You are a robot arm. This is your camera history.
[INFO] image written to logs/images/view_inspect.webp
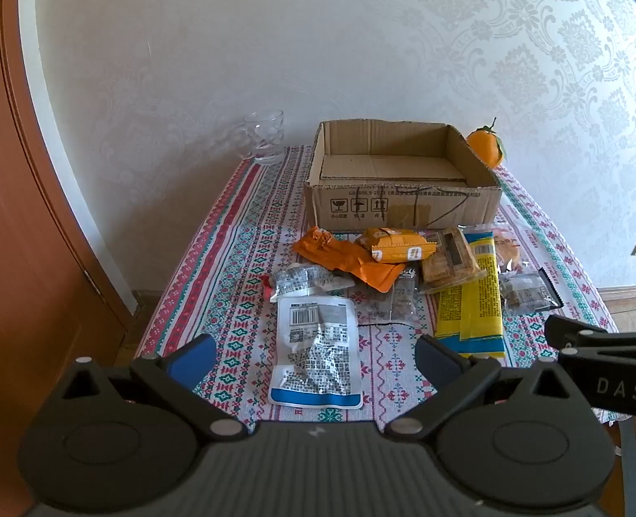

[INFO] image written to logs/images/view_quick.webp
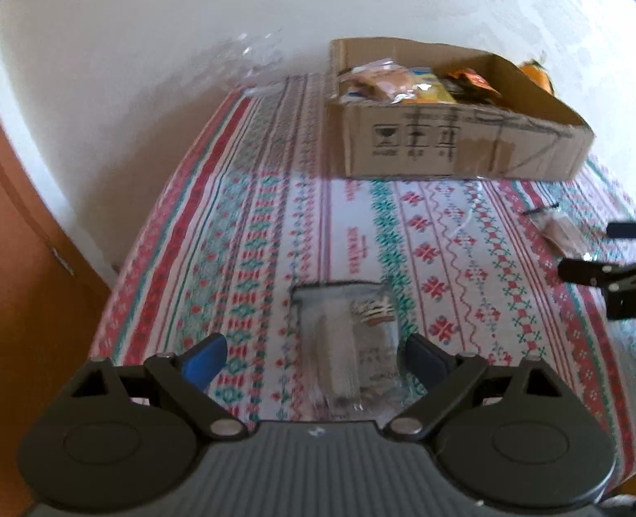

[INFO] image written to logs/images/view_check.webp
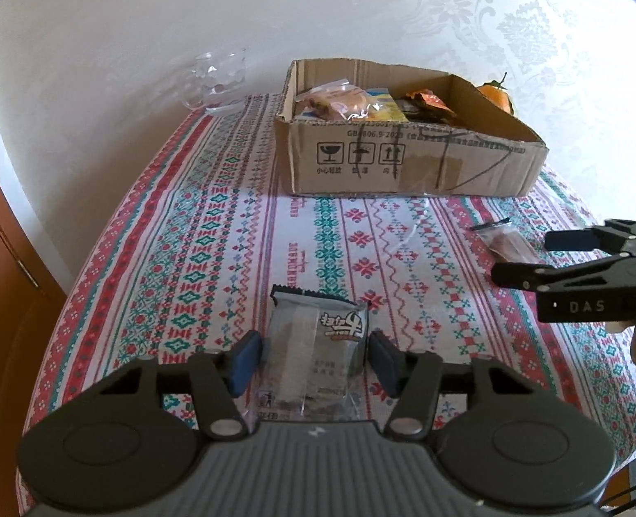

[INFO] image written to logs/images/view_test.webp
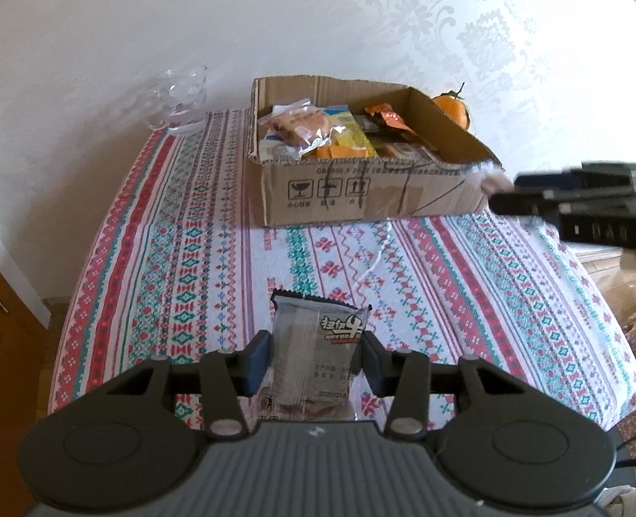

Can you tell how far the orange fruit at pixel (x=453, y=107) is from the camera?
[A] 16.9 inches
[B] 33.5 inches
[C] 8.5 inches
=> [A]
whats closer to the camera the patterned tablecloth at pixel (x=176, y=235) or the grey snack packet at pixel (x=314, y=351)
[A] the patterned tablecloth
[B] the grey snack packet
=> [B]
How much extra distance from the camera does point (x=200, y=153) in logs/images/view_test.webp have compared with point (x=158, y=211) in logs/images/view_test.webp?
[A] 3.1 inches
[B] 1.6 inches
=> [A]
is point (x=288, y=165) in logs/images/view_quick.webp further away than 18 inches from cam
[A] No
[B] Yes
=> [A]
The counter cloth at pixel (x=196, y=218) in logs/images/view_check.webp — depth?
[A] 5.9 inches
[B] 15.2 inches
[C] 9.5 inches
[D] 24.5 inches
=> [C]
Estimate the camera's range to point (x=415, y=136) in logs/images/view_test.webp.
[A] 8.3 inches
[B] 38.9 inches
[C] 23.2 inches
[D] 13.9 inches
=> [D]
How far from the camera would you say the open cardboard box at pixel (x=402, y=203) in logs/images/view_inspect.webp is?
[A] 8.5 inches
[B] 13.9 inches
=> [B]
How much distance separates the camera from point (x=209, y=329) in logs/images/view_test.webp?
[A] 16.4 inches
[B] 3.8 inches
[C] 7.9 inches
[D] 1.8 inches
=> [C]
